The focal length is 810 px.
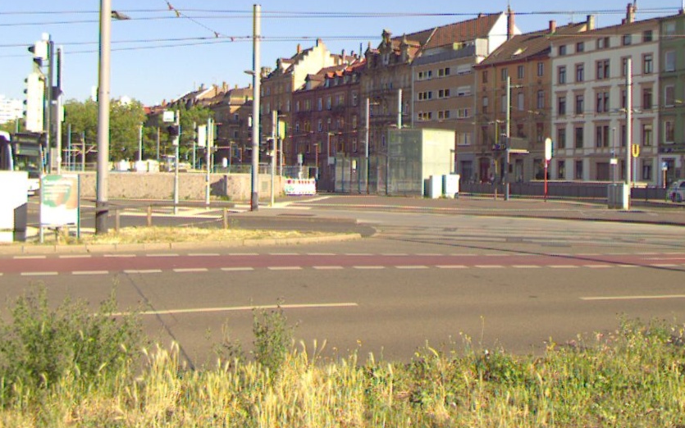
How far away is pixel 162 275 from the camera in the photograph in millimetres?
10430

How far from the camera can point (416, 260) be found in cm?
1297

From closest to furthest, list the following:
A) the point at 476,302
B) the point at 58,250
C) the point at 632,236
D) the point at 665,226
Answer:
the point at 476,302, the point at 58,250, the point at 632,236, the point at 665,226

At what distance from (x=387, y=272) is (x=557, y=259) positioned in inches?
155

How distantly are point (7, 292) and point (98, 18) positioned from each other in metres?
9.85

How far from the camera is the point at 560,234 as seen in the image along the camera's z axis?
19.6 metres

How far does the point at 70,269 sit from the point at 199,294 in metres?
2.64

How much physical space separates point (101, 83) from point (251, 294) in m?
9.93

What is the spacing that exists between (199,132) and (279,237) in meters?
15.6

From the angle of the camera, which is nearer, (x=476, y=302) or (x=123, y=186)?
(x=476, y=302)

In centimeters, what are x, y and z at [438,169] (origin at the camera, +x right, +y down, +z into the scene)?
(597, -272, 5070)

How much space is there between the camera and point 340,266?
11.9m

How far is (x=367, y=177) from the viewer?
66.7m

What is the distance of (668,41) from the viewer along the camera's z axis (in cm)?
7858

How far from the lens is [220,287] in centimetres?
965

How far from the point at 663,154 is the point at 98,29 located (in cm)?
6377

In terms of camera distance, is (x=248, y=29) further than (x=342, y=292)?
Yes

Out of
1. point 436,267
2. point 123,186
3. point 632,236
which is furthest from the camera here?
point 123,186

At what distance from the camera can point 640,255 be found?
48.6 feet

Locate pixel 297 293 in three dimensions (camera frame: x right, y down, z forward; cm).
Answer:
(-52, 86, 928)

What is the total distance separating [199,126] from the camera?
30.7 metres

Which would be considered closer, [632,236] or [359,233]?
[359,233]

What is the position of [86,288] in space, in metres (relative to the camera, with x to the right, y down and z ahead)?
(-3.00, 0.83, 9.48)
